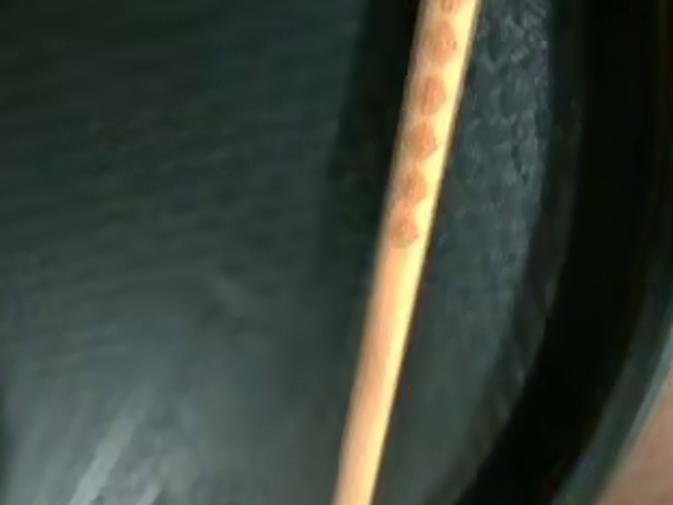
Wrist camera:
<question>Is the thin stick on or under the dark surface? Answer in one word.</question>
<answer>On</answer>
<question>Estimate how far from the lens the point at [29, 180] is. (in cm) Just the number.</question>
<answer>12.8</answer>
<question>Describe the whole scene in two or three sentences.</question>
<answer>A thin, light-coloured stick with a row of reddish dots runs from the top of the view to the bottom. Behind it is a dark, slightly shiny surface with a curved rim on the right. The picture is close-up and rather blurry.</answer>
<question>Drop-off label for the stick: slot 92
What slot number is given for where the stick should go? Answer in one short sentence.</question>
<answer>The stick should go in slot 92.</answer>
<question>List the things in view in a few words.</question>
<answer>A thin dotted stick and a dark, curved-rim tray or dish.</answer>
